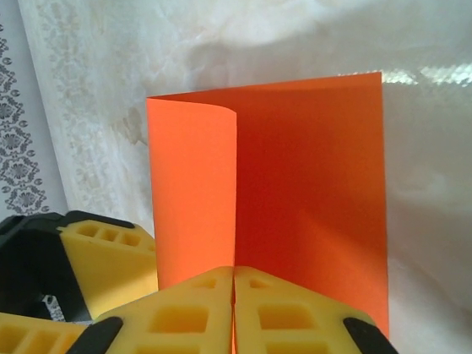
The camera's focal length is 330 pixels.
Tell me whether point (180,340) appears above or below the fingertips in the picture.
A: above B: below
B
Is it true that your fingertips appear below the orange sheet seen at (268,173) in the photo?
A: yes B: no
A
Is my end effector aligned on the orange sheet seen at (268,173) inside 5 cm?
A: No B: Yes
B
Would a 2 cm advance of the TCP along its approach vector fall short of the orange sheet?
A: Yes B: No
A
